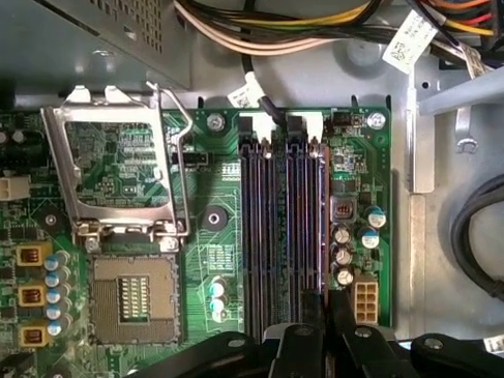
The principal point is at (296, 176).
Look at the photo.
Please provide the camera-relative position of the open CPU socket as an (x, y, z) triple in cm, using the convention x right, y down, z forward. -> (-7.6, 5.5, 18.6)
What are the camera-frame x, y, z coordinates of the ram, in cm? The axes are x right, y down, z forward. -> (1.1, 2.6, 17.8)
